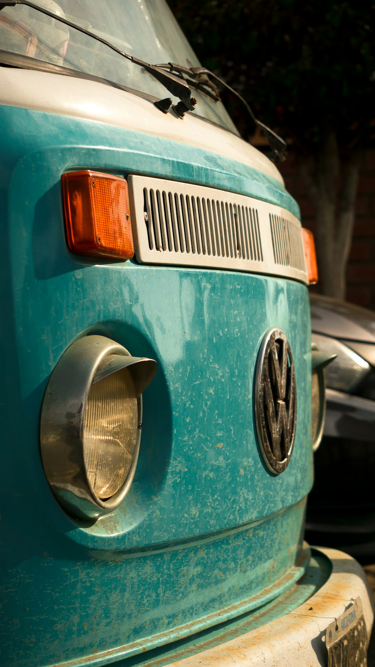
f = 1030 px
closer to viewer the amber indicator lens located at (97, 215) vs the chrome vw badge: The amber indicator lens
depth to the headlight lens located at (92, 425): 115.8 cm
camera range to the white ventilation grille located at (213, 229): 133.5 cm
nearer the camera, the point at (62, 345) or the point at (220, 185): The point at (62, 345)
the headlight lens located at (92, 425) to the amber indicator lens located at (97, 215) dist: 24.0 cm
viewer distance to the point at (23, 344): 113.7 cm
